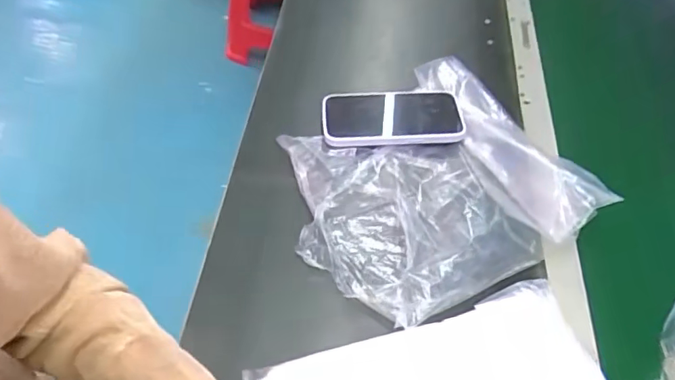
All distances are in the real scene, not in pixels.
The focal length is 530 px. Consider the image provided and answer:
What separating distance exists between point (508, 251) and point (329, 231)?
0.162m

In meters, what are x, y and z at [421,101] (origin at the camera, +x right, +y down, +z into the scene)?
(0.093, -0.099, 0.590)

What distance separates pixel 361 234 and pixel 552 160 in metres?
0.192

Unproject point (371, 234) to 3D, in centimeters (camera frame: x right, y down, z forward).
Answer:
(3.2, 4.2, 49.2)

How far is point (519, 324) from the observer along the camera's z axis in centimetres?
42.4

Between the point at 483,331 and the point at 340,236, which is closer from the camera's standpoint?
the point at 483,331

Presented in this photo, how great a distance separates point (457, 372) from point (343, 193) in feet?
0.615

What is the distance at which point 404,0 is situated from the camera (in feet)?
2.841

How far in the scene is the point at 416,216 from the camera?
0.489 meters

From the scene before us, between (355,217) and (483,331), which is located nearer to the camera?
(483,331)

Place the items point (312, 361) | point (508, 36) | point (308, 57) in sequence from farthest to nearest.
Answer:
point (308, 57)
point (508, 36)
point (312, 361)

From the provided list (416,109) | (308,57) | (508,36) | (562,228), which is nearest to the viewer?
(562,228)

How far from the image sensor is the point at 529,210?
48.5cm

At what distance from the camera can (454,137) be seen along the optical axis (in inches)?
21.71

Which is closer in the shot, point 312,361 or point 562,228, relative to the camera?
point 312,361

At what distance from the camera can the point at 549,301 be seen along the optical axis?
420mm

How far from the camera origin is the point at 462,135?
551 mm

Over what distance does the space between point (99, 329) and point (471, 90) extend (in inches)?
17.63

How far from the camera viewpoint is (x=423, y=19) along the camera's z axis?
0.878 metres

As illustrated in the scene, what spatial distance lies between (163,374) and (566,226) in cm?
34.4

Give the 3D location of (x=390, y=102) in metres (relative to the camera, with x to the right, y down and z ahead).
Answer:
(0.060, -0.099, 0.596)

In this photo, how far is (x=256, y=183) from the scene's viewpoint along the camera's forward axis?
0.532 m

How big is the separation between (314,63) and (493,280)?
1.954ft
